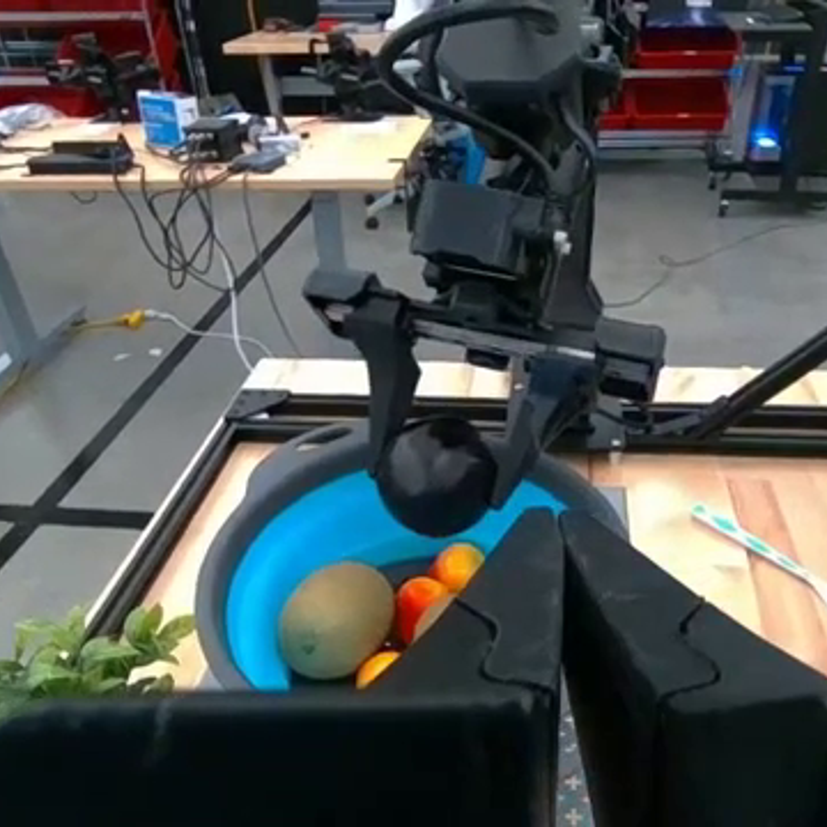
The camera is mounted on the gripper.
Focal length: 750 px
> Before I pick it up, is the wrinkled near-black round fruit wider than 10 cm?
no
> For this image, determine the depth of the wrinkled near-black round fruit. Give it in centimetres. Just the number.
34.2
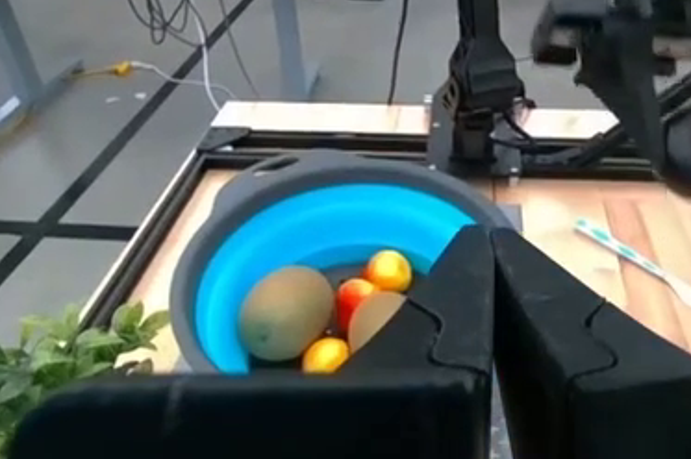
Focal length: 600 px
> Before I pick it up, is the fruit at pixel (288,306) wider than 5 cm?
yes
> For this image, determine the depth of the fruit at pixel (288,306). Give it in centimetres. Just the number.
35.7
